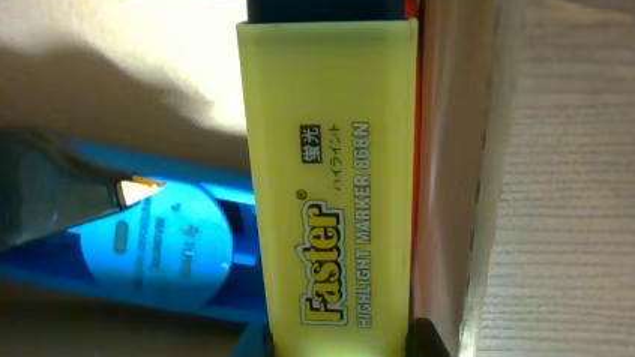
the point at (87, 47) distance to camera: 0.185 meters.
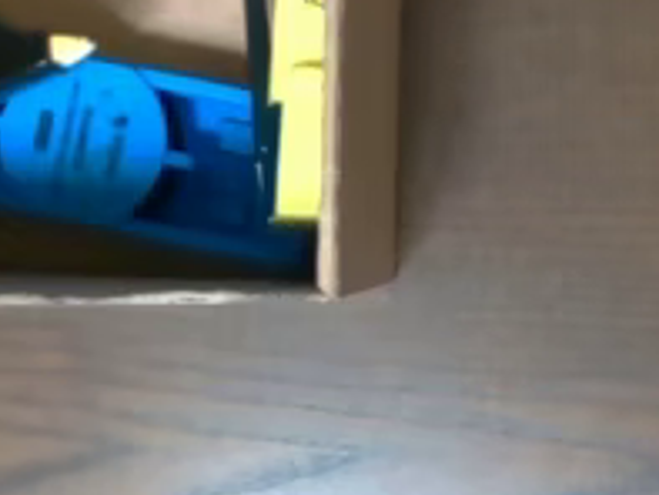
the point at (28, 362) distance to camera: 0.387 meters.
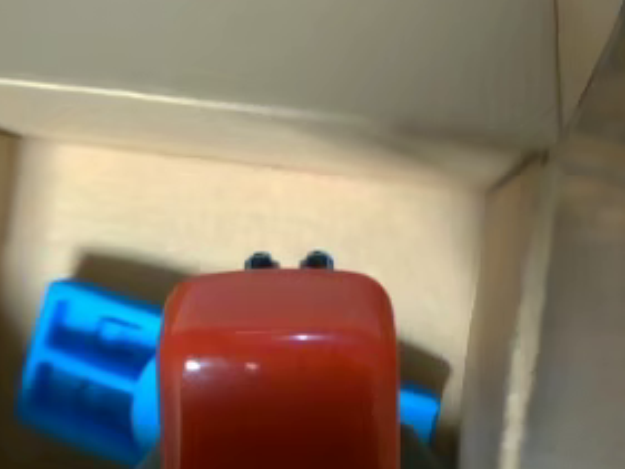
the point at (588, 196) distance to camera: 0.252 meters.
